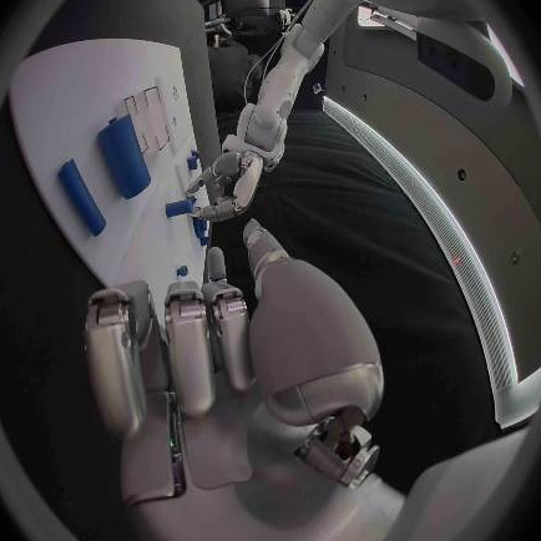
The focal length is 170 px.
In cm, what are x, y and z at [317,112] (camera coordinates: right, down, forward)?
(87.5, -227.4, 247.2)

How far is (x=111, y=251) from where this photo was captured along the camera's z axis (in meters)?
0.107

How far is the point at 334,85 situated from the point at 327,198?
7.514 ft

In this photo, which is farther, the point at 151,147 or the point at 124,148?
the point at 151,147

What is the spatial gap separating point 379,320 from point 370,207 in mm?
743

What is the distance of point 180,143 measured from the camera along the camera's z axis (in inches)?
10.05

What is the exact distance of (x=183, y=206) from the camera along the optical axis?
0.663 ft

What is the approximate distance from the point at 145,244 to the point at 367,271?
91.8 centimetres

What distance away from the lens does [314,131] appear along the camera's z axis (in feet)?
6.202

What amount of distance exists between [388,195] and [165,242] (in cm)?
161.6

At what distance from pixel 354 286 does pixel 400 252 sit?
1.521ft

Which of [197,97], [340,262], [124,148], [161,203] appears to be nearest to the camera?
[124,148]

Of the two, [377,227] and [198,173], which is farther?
[377,227]

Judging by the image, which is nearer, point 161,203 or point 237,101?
point 161,203

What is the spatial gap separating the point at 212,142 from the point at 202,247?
42.4cm

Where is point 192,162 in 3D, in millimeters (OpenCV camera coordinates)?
(-162, -181, 302)

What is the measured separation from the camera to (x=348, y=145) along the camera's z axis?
1709 mm

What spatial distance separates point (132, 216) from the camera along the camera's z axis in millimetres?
139

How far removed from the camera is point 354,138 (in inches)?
72.44

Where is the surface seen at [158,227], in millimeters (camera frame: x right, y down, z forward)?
(-149, -46, 193)

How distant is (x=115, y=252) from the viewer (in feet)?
0.369

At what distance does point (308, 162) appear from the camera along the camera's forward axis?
4.657ft

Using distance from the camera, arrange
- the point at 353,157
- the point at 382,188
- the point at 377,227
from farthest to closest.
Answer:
the point at 353,157 > the point at 382,188 > the point at 377,227
